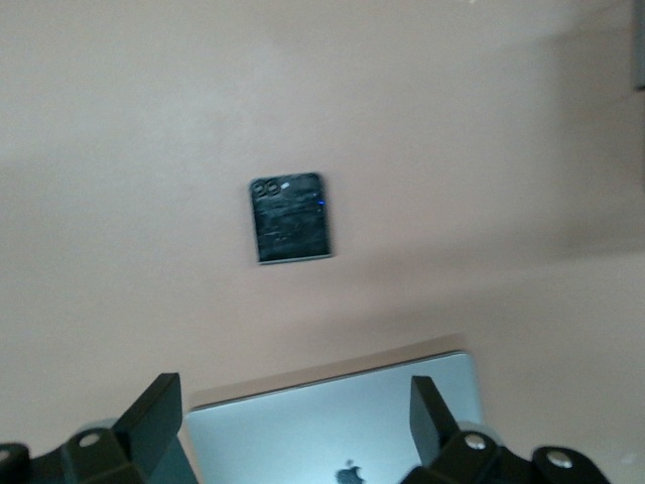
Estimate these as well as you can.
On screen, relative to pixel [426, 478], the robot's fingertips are higher.
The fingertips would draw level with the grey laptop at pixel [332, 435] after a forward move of 23 cm.
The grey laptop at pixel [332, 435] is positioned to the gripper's right.
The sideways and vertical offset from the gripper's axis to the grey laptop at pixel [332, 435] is 2 cm right and 17 cm down.
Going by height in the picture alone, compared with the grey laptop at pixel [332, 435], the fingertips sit higher.
